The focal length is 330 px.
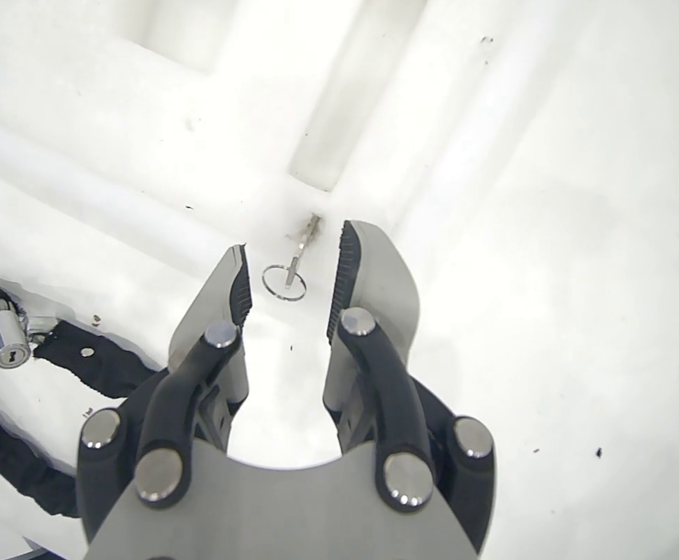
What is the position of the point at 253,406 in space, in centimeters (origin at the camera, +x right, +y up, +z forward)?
(-6.1, -8.9, 23.2)

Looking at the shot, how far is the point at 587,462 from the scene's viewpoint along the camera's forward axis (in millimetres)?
247

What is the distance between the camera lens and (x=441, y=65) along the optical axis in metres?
0.14

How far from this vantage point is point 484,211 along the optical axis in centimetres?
18.7

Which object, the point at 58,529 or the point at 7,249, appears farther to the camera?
the point at 58,529

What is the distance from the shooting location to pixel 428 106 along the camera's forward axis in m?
0.14

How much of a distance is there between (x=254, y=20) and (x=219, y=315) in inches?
5.13

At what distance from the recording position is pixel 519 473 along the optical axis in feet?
0.82

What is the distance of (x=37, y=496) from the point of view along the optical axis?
0.23 meters

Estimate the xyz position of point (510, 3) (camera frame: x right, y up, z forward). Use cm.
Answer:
(7.0, 11.1, 12.6)

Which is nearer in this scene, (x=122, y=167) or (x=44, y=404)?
(x=122, y=167)

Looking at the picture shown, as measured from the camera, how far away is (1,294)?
0.18m

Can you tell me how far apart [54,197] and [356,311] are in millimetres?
209

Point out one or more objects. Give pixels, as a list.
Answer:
- white foam block (71, 104)

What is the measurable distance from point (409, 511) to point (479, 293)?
0.16 meters

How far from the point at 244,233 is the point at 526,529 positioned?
30.5 centimetres

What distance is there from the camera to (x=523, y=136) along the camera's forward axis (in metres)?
0.17

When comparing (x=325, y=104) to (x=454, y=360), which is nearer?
(x=325, y=104)
